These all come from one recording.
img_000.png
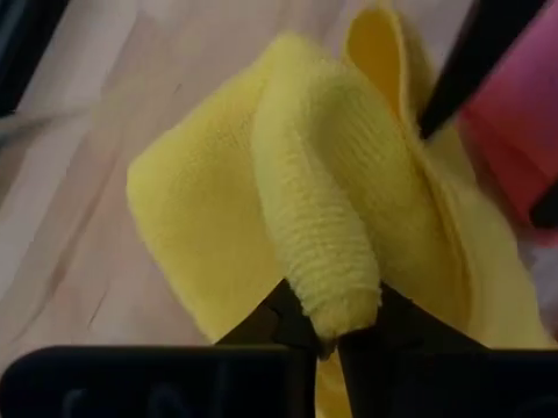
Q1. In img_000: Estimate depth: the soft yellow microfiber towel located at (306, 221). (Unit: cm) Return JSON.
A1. {"value_cm": 7.9}

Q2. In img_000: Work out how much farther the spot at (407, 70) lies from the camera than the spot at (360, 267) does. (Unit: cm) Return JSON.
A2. {"value_cm": 3.1}

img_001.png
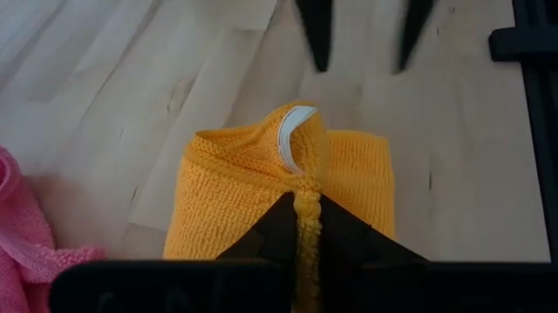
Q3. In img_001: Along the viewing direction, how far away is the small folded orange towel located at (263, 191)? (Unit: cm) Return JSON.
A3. {"value_cm": 10.7}

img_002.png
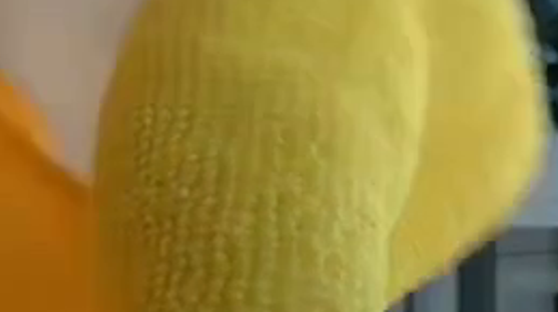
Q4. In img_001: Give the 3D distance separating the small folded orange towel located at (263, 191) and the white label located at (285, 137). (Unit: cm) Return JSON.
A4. {"value_cm": 2.2}

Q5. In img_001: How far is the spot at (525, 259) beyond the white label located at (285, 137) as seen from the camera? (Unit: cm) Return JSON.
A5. {"value_cm": 3.8}

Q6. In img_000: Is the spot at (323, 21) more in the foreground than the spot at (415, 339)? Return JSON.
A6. {"value": false}

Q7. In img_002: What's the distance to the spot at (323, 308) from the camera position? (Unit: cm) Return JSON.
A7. {"value_cm": 7.3}

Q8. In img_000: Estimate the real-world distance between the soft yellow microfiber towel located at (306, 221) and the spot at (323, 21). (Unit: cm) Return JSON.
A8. {"value_cm": 13.3}

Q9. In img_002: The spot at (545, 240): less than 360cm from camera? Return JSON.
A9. {"value": true}

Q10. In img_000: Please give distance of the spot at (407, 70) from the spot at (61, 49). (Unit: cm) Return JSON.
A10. {"value_cm": 18.0}

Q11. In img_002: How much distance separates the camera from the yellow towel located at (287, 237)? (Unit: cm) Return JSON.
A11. {"value_cm": 7.6}

